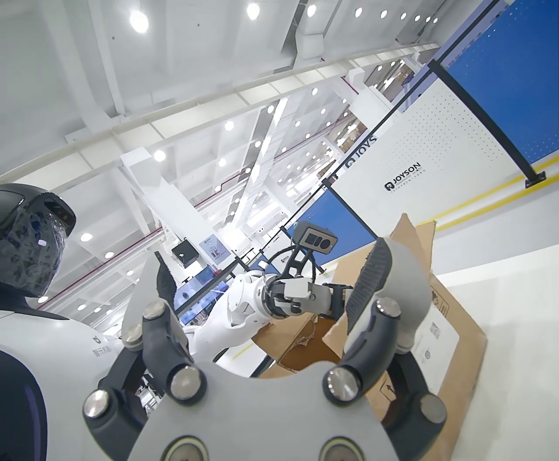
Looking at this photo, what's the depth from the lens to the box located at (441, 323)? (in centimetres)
Somewhere near 32.5 cm.
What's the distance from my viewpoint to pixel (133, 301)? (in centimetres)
9.5 cm from the camera.
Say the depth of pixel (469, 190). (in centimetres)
177.3 cm, roughly.
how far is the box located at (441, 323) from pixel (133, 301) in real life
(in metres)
Just about 0.415 m.
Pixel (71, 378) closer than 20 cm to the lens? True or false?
False
